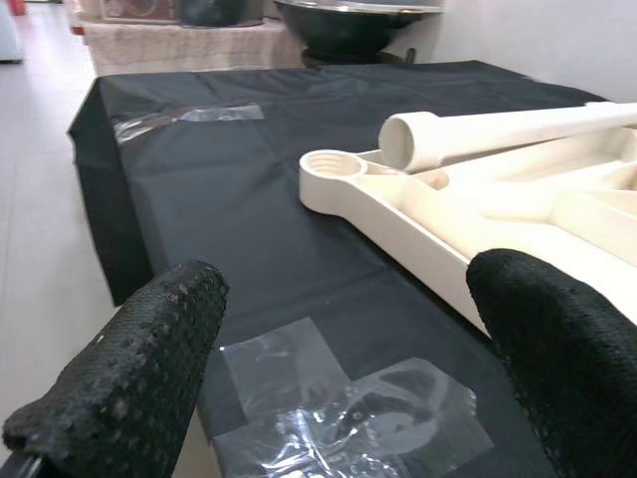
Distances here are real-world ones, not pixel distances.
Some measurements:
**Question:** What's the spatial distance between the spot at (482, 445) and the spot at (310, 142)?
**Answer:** 33 cm

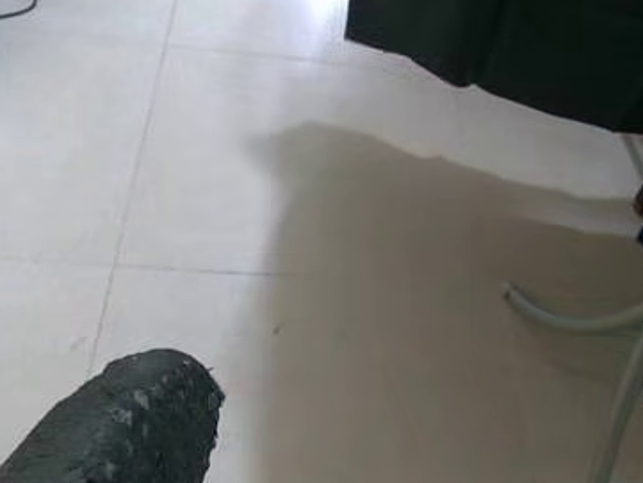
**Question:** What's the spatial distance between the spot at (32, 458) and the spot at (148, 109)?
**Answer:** 117 cm

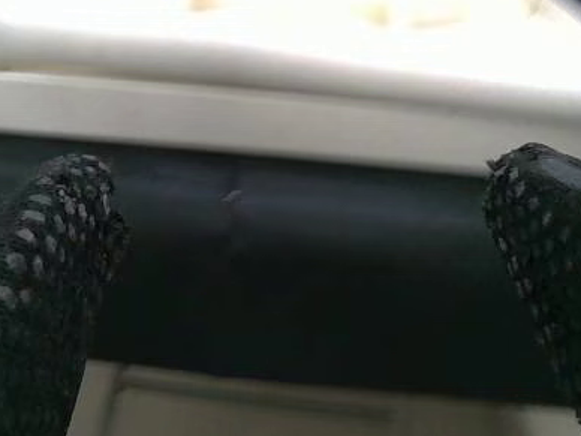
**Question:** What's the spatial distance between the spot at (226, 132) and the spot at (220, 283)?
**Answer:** 7 cm

